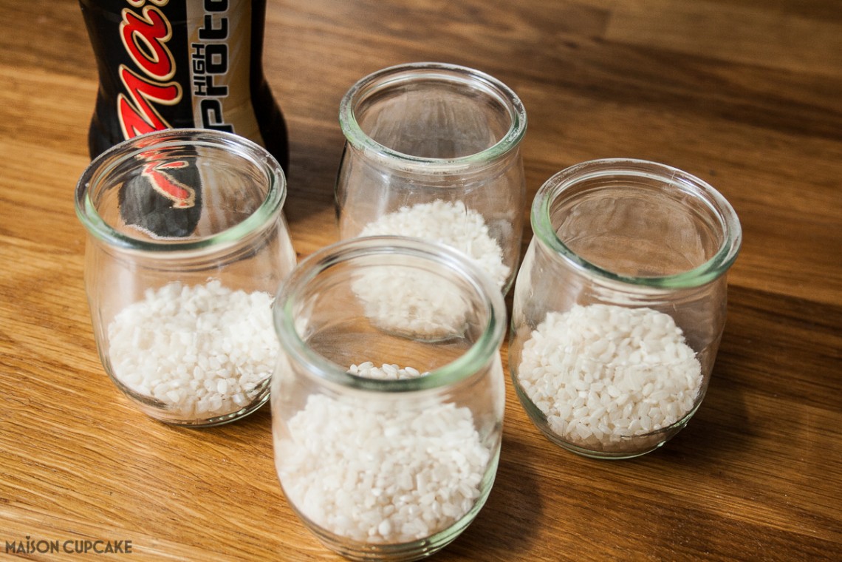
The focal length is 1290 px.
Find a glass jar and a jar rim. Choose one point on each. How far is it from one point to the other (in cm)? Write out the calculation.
Glass jar: pixel (620, 303), depth ≈ 39.7 cm
Jar rim: pixel (401, 249), depth ≈ 39.4 cm
Difference across the image ≈ 6.9 cm
Depth difference = 39.7 - 39.4 = 0.3 cm
Straight-line distance = √(difference across the image² + depth difference²) = √(6.9² + 0.3²) = 6.9 cm
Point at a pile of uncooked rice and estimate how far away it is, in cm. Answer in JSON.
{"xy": [380, 465], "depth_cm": 37.2}
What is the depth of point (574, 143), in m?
0.561
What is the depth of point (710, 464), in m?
0.431
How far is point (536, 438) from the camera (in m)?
0.436
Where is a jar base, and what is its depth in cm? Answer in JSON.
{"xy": [191, 421], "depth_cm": 42.3}
